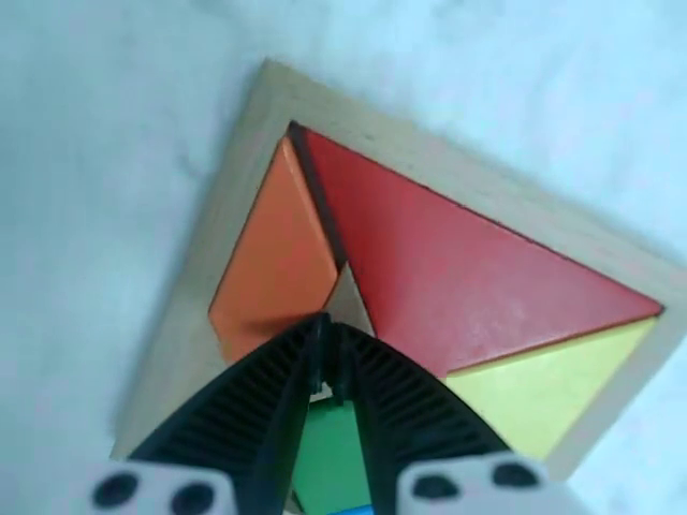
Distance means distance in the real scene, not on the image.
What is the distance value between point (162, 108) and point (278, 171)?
2.7 cm

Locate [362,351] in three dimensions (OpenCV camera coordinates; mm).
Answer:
(2, 21, 110)

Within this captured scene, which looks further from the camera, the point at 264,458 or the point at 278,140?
the point at 278,140

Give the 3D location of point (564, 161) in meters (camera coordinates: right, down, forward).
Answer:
(0.046, -0.021, 0.107)

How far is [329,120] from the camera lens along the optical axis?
10.2 cm

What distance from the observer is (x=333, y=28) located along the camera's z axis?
3.81 inches

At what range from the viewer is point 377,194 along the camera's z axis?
10.7cm

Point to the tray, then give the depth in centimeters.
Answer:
(185, 311), 12.1 centimeters

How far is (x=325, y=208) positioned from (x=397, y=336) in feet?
0.122

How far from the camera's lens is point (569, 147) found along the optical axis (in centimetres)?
10.6

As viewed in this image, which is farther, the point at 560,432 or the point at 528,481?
the point at 560,432

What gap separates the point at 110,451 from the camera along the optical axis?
0.138 m

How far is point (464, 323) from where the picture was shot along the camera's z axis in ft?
0.389

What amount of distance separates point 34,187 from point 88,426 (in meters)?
0.068

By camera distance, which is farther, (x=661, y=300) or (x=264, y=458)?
(x=661, y=300)

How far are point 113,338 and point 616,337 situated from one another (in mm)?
125

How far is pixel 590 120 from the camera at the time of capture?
0.103m

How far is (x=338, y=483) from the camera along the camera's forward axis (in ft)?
0.458
